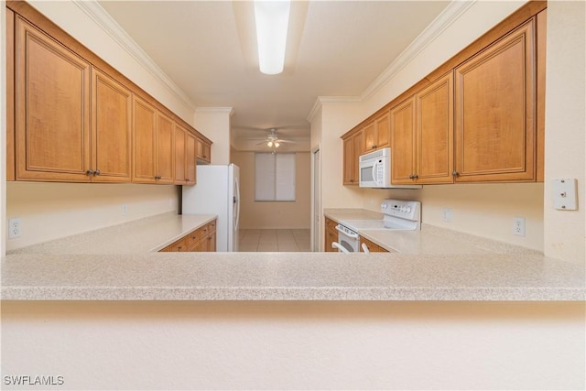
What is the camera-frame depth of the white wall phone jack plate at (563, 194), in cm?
99.2
